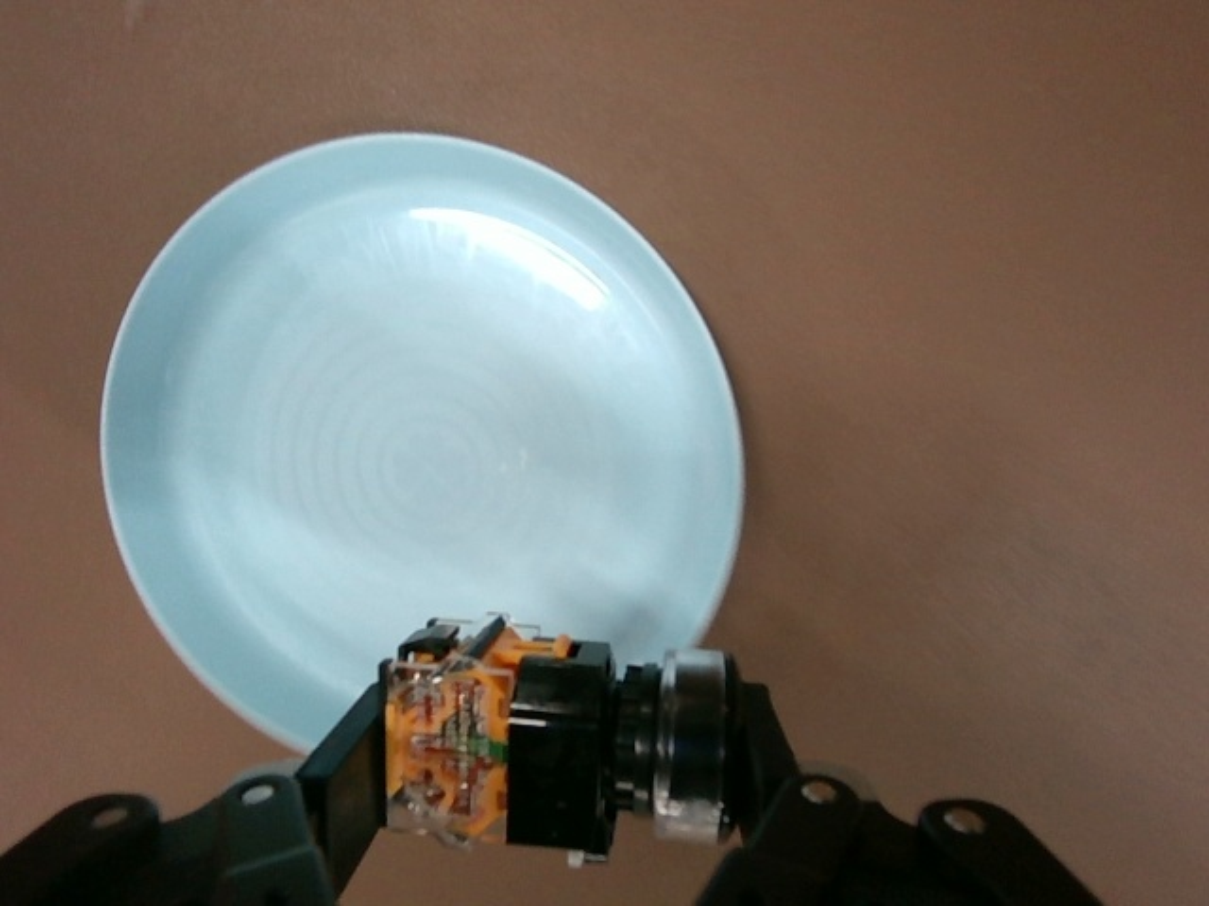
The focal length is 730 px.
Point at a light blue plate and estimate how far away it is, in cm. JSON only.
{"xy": [412, 387], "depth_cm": 21.3}
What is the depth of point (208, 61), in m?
0.206
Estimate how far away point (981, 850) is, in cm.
9.6
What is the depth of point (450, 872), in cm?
24.5
